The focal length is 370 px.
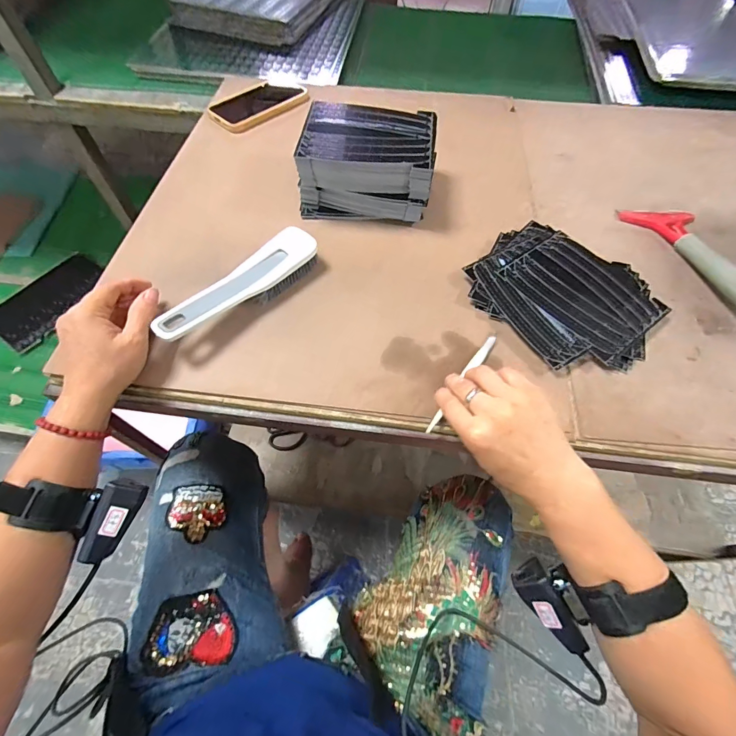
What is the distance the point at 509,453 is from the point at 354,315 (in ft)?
0.727

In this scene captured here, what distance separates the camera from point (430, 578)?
1.610 ft

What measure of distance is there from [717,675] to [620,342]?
0.905 feet

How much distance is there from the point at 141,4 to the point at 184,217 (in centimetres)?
101.5

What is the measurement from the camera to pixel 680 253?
475 millimetres

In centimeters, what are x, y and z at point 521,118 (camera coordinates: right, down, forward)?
(25.8, -42.0, 62.4)

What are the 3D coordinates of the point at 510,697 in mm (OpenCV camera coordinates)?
(325, 754, 850)

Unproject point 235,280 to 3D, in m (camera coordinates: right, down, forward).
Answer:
(-0.140, -0.093, 0.394)

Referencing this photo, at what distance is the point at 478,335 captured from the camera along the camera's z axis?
40.7 centimetres

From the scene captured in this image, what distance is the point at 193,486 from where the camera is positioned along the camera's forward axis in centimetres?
51.8

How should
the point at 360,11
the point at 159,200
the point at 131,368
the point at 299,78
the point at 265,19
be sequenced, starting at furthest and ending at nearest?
1. the point at 360,11
2. the point at 265,19
3. the point at 299,78
4. the point at 159,200
5. the point at 131,368

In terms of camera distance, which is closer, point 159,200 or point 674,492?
point 159,200

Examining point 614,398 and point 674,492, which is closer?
point 614,398

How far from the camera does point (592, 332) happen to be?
0.399 meters

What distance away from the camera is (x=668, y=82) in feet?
2.267

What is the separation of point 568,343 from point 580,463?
0.148 meters

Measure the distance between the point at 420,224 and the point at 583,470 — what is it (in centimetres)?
35.4

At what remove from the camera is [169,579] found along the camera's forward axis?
457 mm

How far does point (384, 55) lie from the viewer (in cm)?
83.8

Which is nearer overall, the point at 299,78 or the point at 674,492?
the point at 299,78

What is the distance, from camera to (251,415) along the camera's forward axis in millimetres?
377

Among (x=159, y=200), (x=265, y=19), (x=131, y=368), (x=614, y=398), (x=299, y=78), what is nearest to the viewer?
(x=131, y=368)

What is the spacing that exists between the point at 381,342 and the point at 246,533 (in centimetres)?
34.2
